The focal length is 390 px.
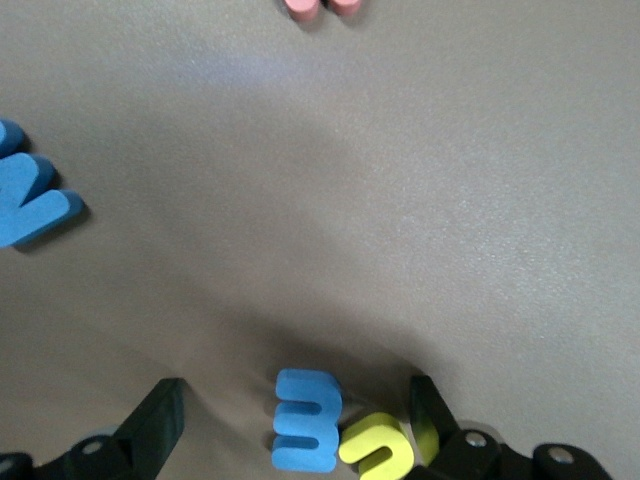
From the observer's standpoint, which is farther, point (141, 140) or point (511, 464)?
point (141, 140)

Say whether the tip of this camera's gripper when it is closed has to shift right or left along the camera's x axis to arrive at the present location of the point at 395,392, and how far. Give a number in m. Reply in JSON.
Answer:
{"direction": "right", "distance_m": 0.038}

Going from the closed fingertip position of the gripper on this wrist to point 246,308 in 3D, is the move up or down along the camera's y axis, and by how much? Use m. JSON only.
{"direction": "up", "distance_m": 0.036}

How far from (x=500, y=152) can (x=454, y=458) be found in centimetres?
9.6

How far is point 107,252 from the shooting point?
5.41 inches

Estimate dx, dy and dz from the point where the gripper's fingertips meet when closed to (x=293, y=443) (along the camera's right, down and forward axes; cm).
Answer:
(0.0, 1.5, -2.2)

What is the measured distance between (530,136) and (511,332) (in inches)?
2.74

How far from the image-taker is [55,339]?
142 millimetres

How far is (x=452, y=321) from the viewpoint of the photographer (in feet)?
0.46

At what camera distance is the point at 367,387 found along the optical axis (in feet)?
0.47

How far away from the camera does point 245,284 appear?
0.454 feet

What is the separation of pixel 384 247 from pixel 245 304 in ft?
0.18

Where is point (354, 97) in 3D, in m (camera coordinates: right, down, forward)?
(0.011, -0.048, 0.129)

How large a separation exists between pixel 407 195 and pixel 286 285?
0.05 m

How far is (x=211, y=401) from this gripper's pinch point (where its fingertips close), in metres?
0.04

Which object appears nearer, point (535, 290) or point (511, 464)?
point (511, 464)

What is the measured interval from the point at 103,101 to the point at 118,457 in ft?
0.36

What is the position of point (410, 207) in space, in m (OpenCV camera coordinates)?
(0.031, -0.012, 0.134)

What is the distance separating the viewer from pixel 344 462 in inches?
5.81

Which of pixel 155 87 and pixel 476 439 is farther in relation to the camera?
pixel 155 87

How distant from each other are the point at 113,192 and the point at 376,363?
0.368 ft

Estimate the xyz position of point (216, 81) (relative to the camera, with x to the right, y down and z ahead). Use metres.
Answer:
(-0.035, -0.054, 0.129)

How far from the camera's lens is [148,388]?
144 mm

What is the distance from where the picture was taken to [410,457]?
14.0cm

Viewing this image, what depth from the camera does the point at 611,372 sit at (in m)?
0.14
